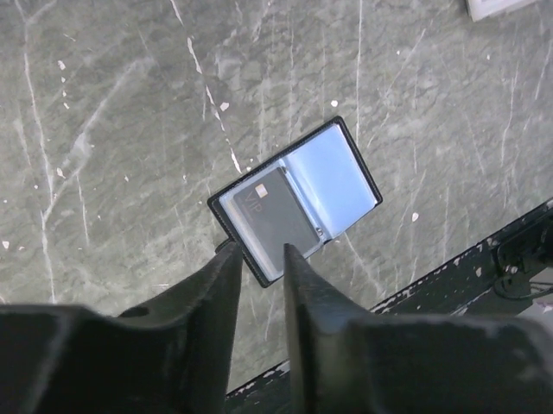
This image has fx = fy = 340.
Prompt: Give me the range from the camera to the point at <259, 136>. Report lengths in centimetres. Number only.
Response: 31.8

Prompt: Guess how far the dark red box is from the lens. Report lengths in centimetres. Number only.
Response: Can't see any dark red box

Prompt: please estimate depth for the dark grey card
Report lengths in centimetres. Number only.
Response: 32.0

